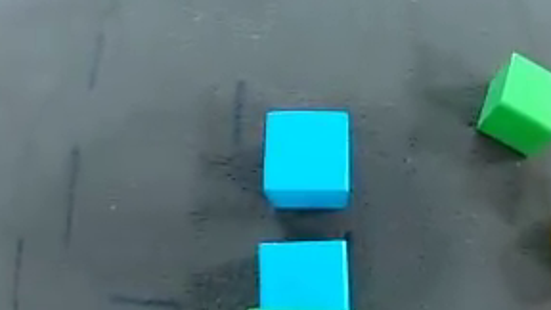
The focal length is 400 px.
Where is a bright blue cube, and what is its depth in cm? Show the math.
Location: (305, 140)
Endpoints: (264, 160), (349, 160)
Apparent size = 349 - 264 = 85 px
Physical size ≈ 3.0 cm
Distance = focal length · physical size / apparent size = 400 · 3.0 / 85 = 14.1 cm
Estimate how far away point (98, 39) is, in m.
0.193
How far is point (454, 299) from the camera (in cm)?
15.7
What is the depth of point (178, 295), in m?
0.163
